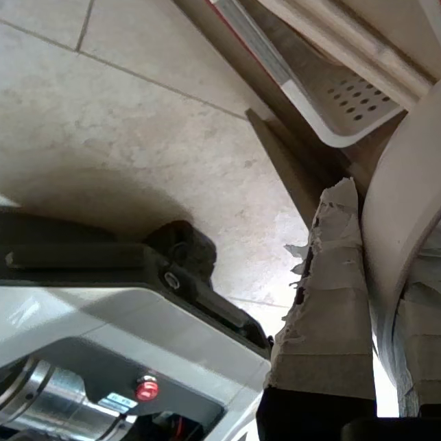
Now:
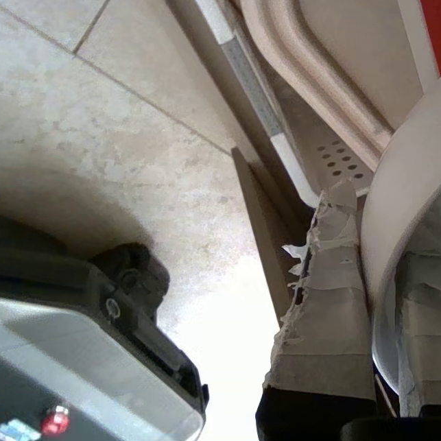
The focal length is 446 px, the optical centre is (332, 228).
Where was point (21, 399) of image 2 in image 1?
[113, 374]
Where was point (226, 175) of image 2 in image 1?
[246, 139]
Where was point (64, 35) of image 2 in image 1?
[63, 34]
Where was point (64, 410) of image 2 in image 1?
[151, 378]
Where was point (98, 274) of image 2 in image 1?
[151, 253]
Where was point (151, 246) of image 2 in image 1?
[192, 221]
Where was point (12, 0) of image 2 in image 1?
[8, 11]
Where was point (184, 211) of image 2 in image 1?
[214, 182]
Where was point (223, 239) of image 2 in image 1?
[256, 201]
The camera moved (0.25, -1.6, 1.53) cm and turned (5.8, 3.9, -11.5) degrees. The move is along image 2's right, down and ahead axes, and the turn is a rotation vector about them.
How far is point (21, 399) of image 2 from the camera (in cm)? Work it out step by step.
Same point in image 1: (113, 374)
Lens distortion: small
Corrected for the turn = (113, 374) rotated by (-5.8, -3.9, 11.5) degrees = (34, 378)
Disparity in y = 378 − 399 = -21 px
Pixels from centre = 378 − 228 = 150 px
Depth = (focal length × move down − pixels from centre × move ahead) / disparity = (446 × (-1.6) − 150 × 1.53) / (-21) = (-713.6 − 229.5) / (-21) = -943.1 / (-21) = 44.9 cm
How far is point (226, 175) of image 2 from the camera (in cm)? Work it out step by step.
Same point in image 1: (246, 139)
Lens distortion: small
Corrected for the turn = (246, 139) rotated by (-5.8, -3.9, 11.5) degrees = (231, 166)
Disparity in y = 166 − 175 = -9 px, too small to triangulate
Depth ≈ 63.8 cm
